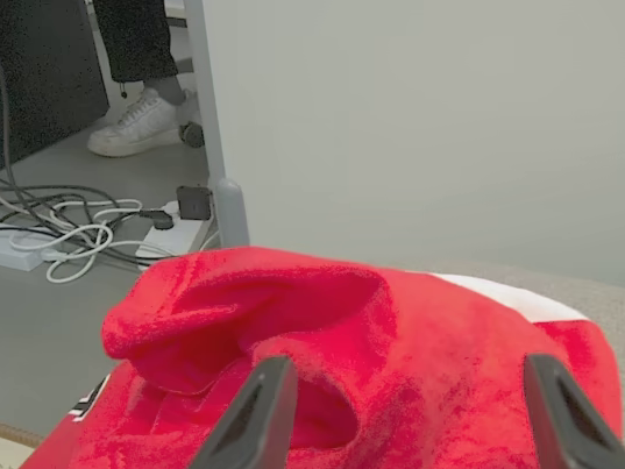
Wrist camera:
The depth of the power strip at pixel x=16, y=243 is 124.6 cm.
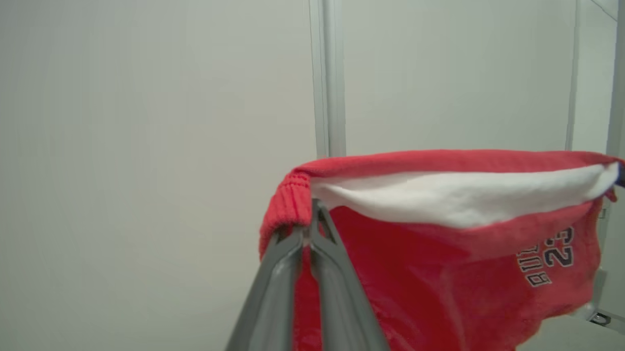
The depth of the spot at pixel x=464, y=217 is 13.8 cm.
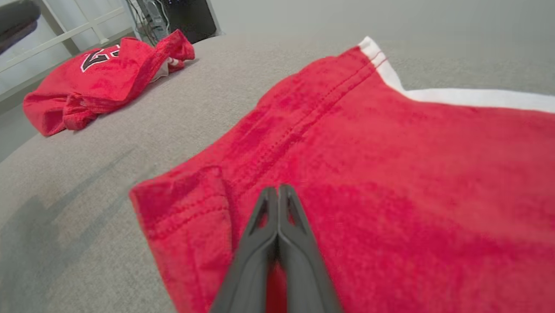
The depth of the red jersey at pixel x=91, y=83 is 34.4 cm.
